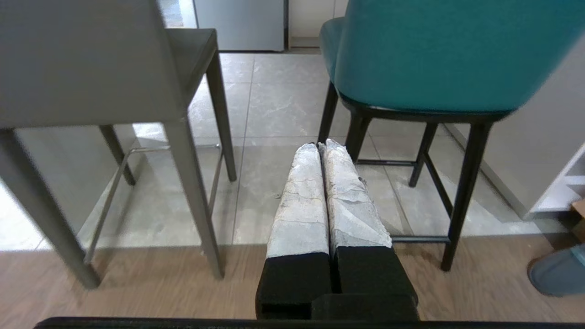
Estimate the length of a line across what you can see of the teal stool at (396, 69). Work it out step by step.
Real size ≈ 44.8 cm
Edge pixels: (321, 27), (492, 123)
Size in the image = √((492 − 321)² + (123 − 27)²) = 196 px
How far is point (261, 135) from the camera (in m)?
1.403
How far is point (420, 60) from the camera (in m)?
0.455
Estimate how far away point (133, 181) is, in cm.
111.1
